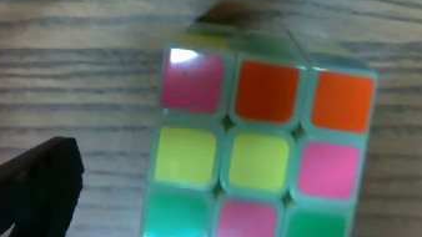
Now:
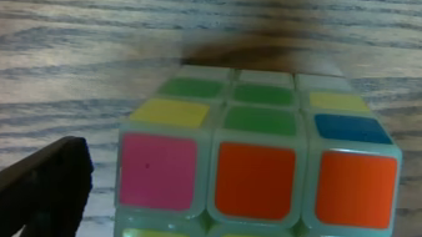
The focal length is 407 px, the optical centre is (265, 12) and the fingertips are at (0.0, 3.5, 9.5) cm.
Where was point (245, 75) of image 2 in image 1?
[249, 30]
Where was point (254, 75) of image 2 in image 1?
[256, 30]
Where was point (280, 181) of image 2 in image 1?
[286, 93]
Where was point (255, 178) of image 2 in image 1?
[267, 89]
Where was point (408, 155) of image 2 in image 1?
[379, 108]
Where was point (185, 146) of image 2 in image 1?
[215, 62]
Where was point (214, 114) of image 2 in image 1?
[234, 43]
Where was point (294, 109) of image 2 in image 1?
[294, 48]
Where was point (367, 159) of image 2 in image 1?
[352, 77]
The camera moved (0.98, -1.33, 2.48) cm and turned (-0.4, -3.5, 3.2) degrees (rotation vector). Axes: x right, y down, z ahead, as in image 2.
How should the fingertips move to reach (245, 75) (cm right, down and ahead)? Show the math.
Match in image 1: (249, 30)
Lens distortion: small
Without the rotation = (249, 30) rotated by (0.4, 3.5, -3.2) degrees = (275, 27)
Shift in y = 27 - 75 = -48 px
Pixels from centre = 27 - 12 = 15 px
Depth = (focal length * move down - pixels from centre * move ahead) / shift = (407 * (-1.33) - 15 * 2.48) / (-48) = (-541.31 - 37.2) / (-48) = -578.51 / (-48) = 12.1 cm
Right of the camera = (x - centre x) * depth / focal length = (245 - 265) * 12.1 / 407 = -0.6 cm
Down from the camera = (y - centre y) * depth / focal length = (75 - 12) * 12.1 / 407 = 1.9 cm
Offset = (right, down, depth) - fingertips = (-0.6, 1.9, 12.1) - (0.0, 3.5, 9.5) = (-0.6, -1.6, 2.6) cm
Would the fingertips close on that exact spot? no
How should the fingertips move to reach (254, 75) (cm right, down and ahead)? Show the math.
Match in image 1: (256, 30)
Lens distortion: small
Without the rotation = (256, 30) rotated by (0.4, 3.5, -3.2) degrees = (282, 27)
Shift in y = 27 - 75 = -48 px
Pixels from centre = 27 - 12 = 15 px
Depth = (focal length * move down - pixels from centre * move ahead) / shift = (407 * (-1.33) - 15 * 2.48) / (-48) = (-541.31 - 37.2) / (-48) = -578.51 / (-48) = 12.1 cm
Right of the camera = (x - centre x) * depth / focal length = (254 - 265) * 12.1 / 407 = -0.3 cm
Down from the camera = (y - centre y) * depth / focal length = (75 - 12) * 12.1 / 407 = 1.9 cm
Offset = (right, down, depth) - fingertips = (-0.3, 1.9, 12.1) - (0.0, 3.5, 9.5) = (-0.3, -1.6, 2.6) cm
Would the fingertips close on that exact spot? no
